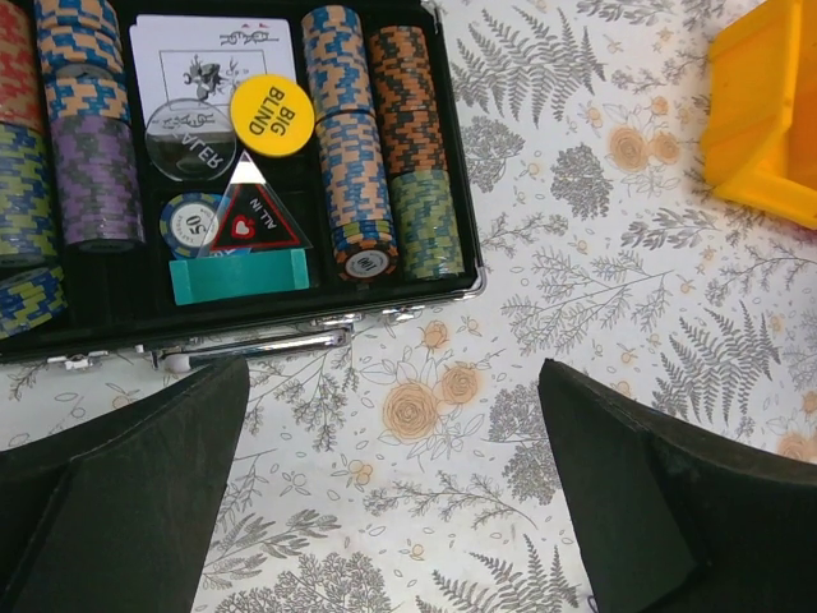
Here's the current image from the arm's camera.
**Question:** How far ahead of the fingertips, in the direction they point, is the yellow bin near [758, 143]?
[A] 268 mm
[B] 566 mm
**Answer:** A

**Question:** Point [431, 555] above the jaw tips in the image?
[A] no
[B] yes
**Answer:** A

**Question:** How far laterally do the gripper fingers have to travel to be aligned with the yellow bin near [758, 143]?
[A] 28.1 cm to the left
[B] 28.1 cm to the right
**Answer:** B

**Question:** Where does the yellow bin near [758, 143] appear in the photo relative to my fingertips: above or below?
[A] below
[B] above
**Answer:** B

